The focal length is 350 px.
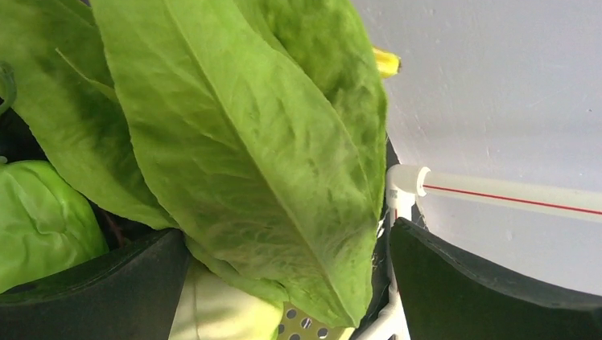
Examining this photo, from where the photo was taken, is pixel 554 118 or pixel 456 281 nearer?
pixel 456 281

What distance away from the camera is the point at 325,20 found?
10.4 cm

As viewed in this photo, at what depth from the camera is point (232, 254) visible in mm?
129

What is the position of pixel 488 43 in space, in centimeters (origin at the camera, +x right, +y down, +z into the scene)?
(15.1, -10.2, 28.4)

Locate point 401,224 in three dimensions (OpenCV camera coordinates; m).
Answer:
(0.038, 0.021, 0.133)

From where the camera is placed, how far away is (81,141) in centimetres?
10.6

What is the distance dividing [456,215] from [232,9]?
492 mm

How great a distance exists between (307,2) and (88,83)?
0.225ft

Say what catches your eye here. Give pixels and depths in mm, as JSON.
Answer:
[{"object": "pale cabbage", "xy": [224, 321], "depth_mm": 158}]

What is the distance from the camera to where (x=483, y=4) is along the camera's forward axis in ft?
0.865

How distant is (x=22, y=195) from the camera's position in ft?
0.323

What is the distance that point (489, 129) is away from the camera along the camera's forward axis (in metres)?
0.351

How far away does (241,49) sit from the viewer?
0.277 feet

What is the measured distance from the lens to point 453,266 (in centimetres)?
9.0

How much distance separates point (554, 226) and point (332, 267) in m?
0.401

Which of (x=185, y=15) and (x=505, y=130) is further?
(x=505, y=130)

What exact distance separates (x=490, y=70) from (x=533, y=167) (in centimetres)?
12.8
